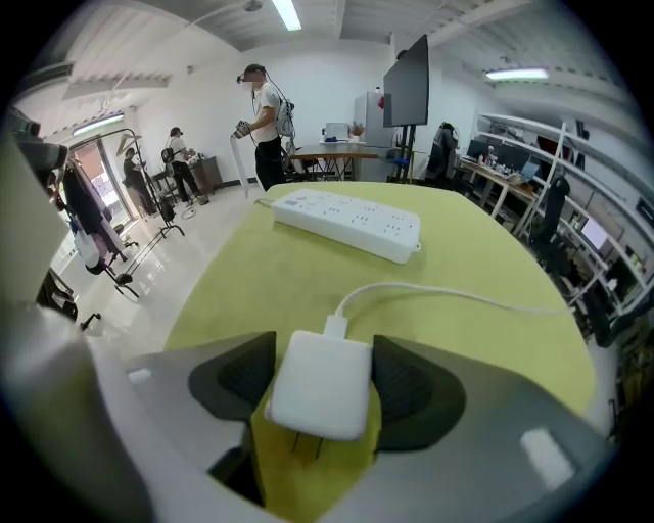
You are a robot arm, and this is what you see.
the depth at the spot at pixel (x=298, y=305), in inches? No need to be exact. About 6 in.
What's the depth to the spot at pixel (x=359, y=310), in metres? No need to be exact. About 0.14 m.
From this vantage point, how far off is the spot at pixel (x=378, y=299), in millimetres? About 142 mm.
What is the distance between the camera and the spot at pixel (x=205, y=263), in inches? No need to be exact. About 50 in.
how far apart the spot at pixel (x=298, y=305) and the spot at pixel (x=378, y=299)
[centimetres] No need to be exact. About 8 cm.
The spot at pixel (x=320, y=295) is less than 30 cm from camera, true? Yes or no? Yes.
